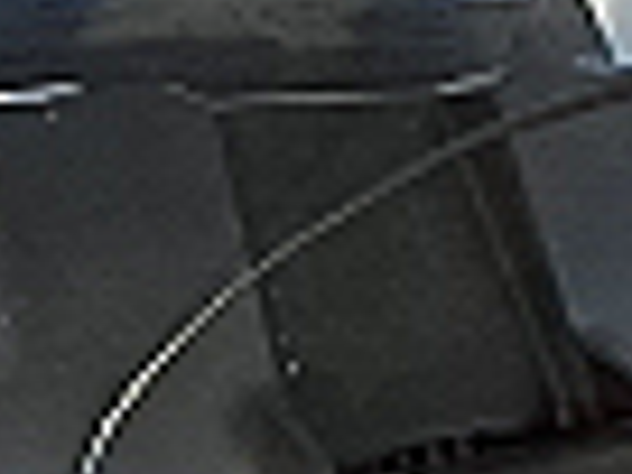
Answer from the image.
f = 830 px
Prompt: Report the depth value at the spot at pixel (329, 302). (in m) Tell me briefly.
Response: The spot at pixel (329, 302) sits 0.508 m from the camera.

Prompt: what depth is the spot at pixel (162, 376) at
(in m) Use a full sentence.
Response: Along the camera's viewing axis, the spot at pixel (162, 376) is 0.421 m out.

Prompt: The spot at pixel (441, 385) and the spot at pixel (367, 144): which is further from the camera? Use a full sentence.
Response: Comparing the spot at pixel (441, 385) with the spot at pixel (367, 144), the object at greater depth is the spot at pixel (367, 144).

